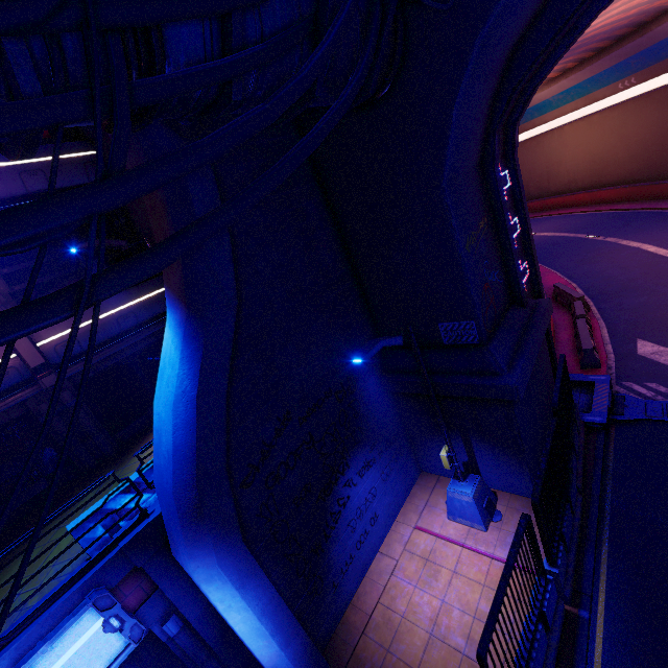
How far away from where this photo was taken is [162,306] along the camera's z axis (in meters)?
12.1

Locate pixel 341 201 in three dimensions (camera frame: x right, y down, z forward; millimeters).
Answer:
(196, -3298, 8344)

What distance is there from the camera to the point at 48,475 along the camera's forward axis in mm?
10438

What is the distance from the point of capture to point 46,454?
1049 cm

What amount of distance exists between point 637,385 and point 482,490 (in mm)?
6993

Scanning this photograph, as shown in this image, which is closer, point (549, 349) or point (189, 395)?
point (189, 395)

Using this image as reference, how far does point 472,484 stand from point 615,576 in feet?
10.1

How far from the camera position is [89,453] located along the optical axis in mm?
10789

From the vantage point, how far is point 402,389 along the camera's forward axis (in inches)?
369

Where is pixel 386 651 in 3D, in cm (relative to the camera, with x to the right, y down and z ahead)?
(113, 684, 719)

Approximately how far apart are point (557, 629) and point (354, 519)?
4.44m

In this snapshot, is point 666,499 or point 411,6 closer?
point 411,6

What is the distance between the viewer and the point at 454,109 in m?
6.02

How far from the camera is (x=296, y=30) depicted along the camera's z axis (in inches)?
159

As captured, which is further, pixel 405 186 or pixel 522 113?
pixel 522 113

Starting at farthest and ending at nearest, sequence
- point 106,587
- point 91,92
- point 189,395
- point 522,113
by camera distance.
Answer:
point 522,113, point 106,587, point 189,395, point 91,92

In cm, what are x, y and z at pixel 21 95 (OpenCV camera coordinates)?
(-228, -174, 244)

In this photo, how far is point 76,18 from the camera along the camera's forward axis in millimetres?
2256

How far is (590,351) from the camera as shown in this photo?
12.2 meters

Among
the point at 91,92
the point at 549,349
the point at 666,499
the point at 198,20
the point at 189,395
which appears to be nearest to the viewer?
the point at 91,92

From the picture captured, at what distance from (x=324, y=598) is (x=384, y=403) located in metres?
4.92

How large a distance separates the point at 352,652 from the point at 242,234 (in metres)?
9.38

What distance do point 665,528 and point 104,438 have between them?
50.6 feet
